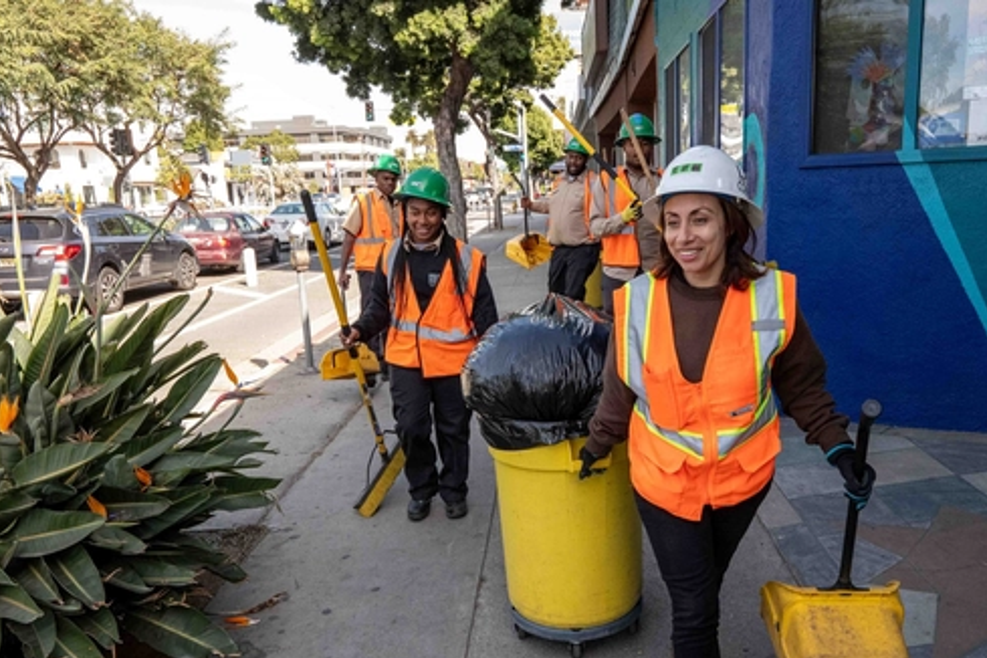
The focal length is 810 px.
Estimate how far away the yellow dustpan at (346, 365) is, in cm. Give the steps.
Endpoints: (318, 369), (379, 362)
Real size ≈ 32.8 cm
Size in pixels = sqrt((379 - 318)^2 + (369 - 362)^2) = 61 px
Depth = focal length * real size / size in pixels = 810 * 32.8 / 61 = 435.5 cm
